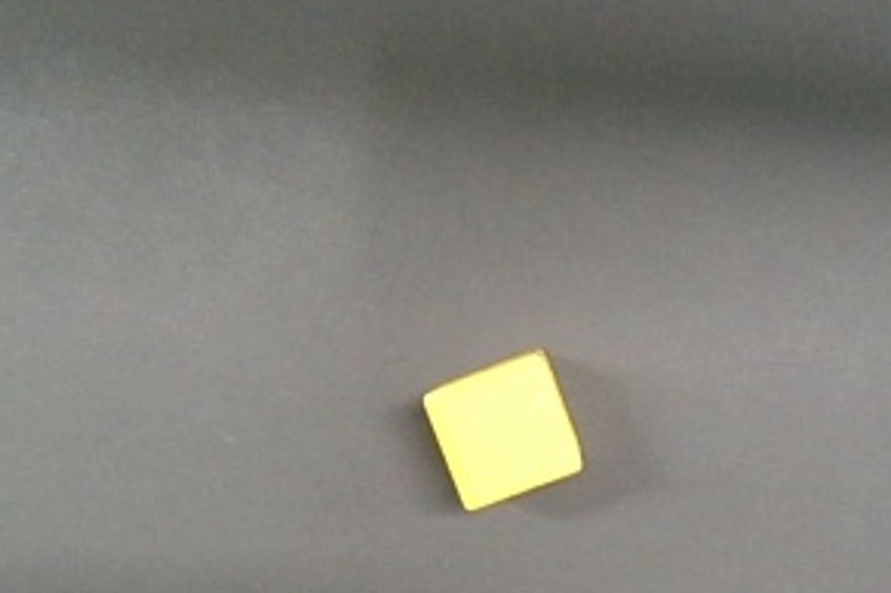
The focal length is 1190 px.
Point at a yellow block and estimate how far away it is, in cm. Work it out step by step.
Location: (502, 422)
Opposite edges: (481, 369), (526, 491)
Apparent span = sqrt((526 - 481)**2 + (491 - 369)**2) = 130 px
True span ~ 5.1 cm
Depth = focal length * true span / apparent span = 1190 * 5.1 / 130 = 46.7 cm
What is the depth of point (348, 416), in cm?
52.3
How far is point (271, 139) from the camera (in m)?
0.508
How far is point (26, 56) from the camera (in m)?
0.506
